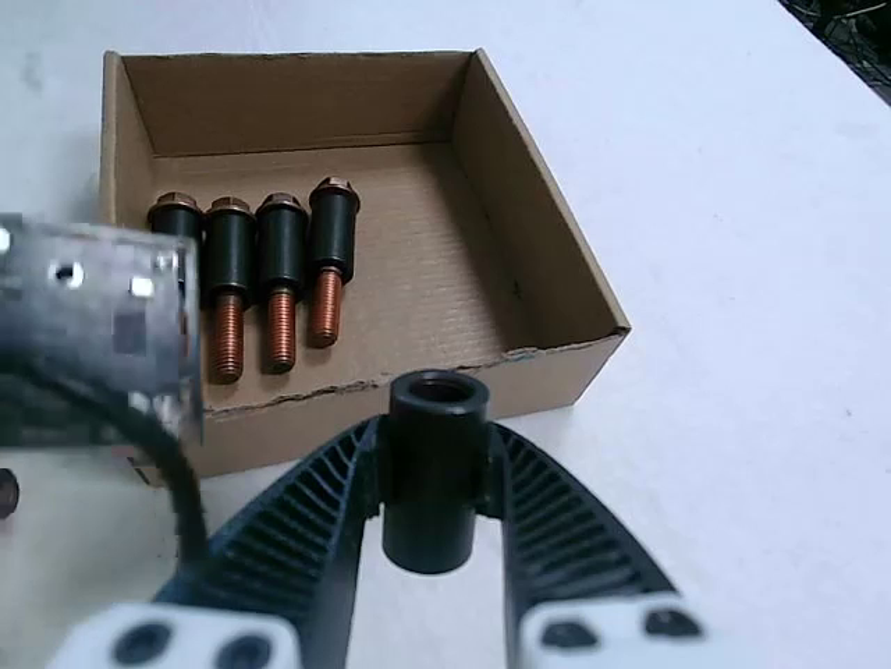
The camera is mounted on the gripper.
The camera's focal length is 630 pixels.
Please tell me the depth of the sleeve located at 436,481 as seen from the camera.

12.3 cm

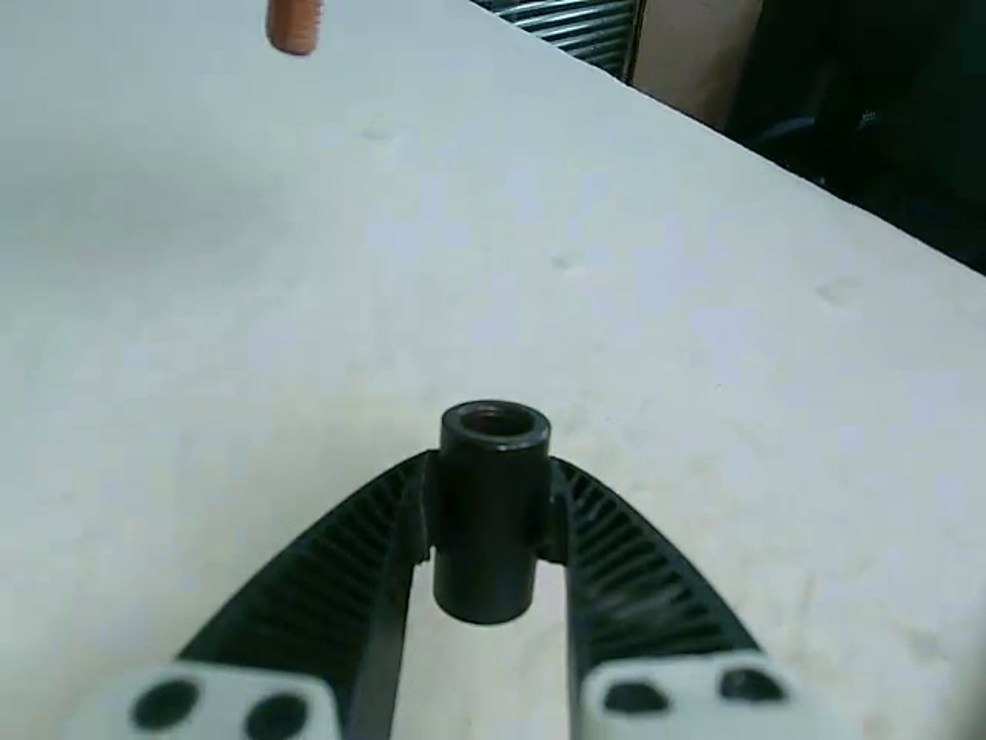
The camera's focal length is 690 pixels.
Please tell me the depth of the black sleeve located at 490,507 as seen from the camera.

12.5 cm

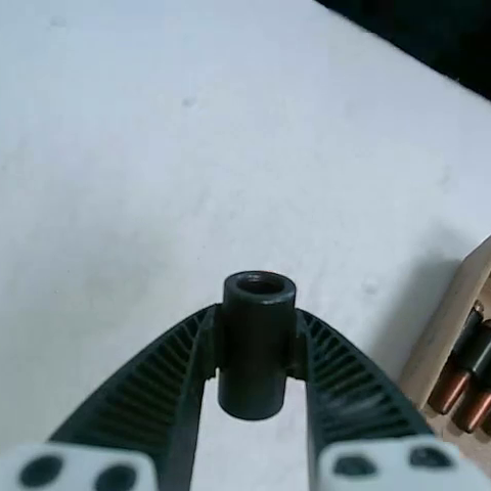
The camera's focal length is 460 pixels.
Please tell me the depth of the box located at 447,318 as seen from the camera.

28.7 cm

